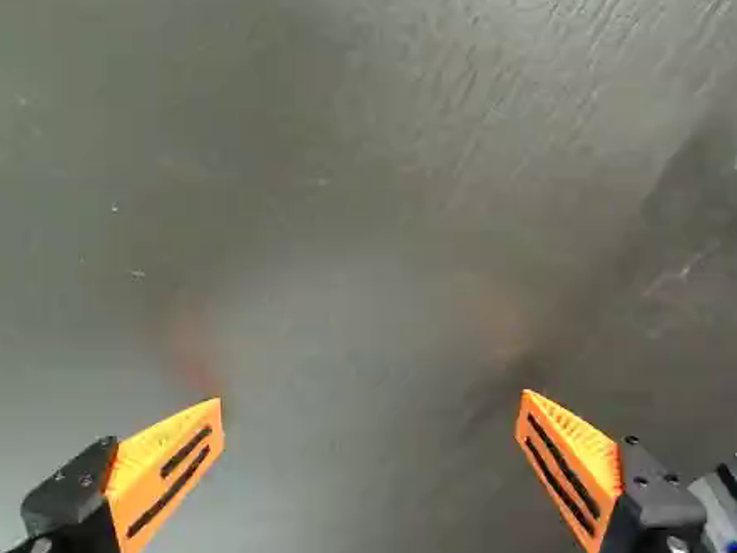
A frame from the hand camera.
lens-to-pixel (575, 476) distance - 13.0 cm
depth of pixel (131, 493) - 11.4 cm
distance camera to pixel (542, 438) - 15.7 cm
